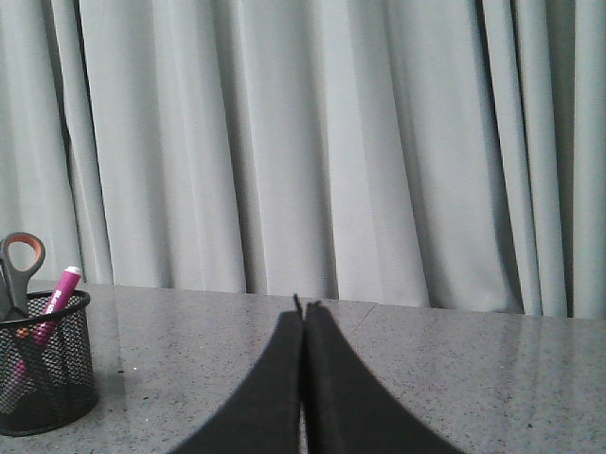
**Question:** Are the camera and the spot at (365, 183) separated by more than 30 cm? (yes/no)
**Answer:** yes

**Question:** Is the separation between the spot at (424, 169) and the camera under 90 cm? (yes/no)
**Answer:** yes

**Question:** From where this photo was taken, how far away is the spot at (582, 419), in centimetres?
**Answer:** 34.6 cm

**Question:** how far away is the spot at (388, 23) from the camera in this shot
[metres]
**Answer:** 0.627 m

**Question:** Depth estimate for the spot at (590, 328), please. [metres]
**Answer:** 0.512 m

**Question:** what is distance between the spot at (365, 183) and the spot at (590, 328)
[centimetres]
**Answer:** 31.1 cm

